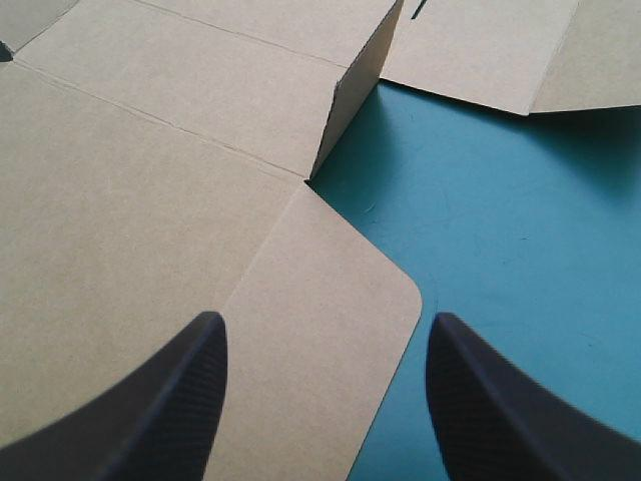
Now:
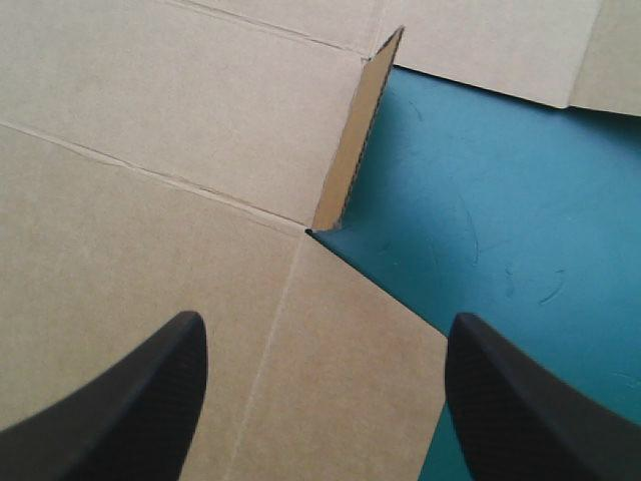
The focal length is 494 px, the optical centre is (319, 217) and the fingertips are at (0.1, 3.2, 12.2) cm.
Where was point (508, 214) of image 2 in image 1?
[479, 191]
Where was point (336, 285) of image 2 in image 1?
[321, 225]
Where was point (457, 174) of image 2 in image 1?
[438, 160]
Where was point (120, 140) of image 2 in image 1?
[170, 109]
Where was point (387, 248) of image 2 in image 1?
[371, 208]
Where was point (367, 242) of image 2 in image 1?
[355, 203]
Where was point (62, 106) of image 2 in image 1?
[133, 85]
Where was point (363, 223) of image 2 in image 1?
[353, 189]
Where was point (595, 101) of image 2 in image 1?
[549, 104]
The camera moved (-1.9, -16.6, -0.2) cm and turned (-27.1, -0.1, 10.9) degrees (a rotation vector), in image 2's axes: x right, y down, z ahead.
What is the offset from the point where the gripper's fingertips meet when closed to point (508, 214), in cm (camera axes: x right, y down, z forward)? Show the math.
Match in image 1: (479, 191)
Lens distortion: small
With the camera's turn undone = (479, 191) rotated by (27.1, 0.1, -10.9) degrees = (473, -106)
Shift in y = -106 - 214 = -320 px
Pixels from centre = -106 - 217 = -323 px
Depth = (focal length * move down - pixels from centre * move ahead) / shift = (494 * (-16.6) - (-323) * (-0.2)) / (-320) = (-8200.4 - 64.6) / (-320) = -8265 / (-320) = 25.8 cm
Right of the camera = (x - centre x) * depth / focal length = (508 - 319) * 25.8 / 494 = 9.9 cm
Down from the camera = (y - centre y) * depth / focal length = (214 - 217) * 25.8 / 494 = -0.2 cm
From the fingertips = (right, down, depth) - fingertips = (9.9, -0.2, 25.8) - (0.1, 3.2, 12.2) = (9.8, -3.4, 13.6) cm
Between the fingers? no
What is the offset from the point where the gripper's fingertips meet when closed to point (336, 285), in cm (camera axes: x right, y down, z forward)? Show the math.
Match in image 1: (321, 225)
Lens distortion: small
With the camera's turn undone = (321, 225) rotated by (27.1, 0.1, -10.9) degrees = (300, -25)
Shift in y = -25 - 285 = -310 px
Pixels from centre = -25 - 217 = -242 px
Depth = (focal length * move down - pixels from centre * move ahead) / shift = (494 * (-16.6) - (-242) * (-0.2)) / (-310) = (-8200.4 - 48.4) / (-310) = -8248.8 / (-310) = 26.6 cm
Right of the camera = (x - centre x) * depth / focal length = (336 - 319) * 26.6 / 494 = 0.9 cm
Down from the camera = (y - centre y) * depth / focal length = (285 - 217) * 26.6 / 494 = 3.7 cm
From the fingertips = (right, down, depth) - fingertips = (0.9, 3.7, 26.6) - (0.1, 3.2, 12.2) = (0.8, 0.5, 14.4) cm
Between the fingers? no
